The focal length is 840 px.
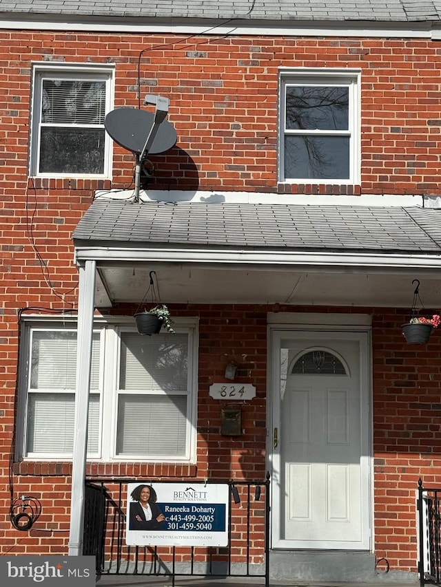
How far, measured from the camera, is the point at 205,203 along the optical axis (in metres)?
9.08

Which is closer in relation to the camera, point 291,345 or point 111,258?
point 111,258

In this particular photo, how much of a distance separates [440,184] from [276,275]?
8.71 ft

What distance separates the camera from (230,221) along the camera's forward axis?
8117mm

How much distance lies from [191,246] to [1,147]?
317 cm

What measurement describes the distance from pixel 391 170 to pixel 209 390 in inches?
124

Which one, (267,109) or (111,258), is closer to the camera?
(111,258)

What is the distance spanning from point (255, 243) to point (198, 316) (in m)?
1.96

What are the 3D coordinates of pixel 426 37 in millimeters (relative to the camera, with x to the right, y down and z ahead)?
(2336, -2911, 9555)

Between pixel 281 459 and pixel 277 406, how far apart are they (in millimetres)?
560

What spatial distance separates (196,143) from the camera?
30.6 ft

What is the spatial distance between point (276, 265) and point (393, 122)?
3052mm

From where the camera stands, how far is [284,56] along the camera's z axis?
950cm

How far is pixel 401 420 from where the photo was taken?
8906 millimetres

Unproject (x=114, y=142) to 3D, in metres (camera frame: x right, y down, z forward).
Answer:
(-1.17, -1.67, 9.34)

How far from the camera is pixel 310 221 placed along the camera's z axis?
26.8ft

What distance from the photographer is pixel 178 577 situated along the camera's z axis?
27.6 feet

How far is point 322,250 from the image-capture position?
286 inches

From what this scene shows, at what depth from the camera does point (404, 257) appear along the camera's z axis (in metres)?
7.28

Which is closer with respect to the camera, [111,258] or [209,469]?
[111,258]

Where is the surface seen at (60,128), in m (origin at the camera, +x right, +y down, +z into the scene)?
(-1.79, -1.85, 9.44)
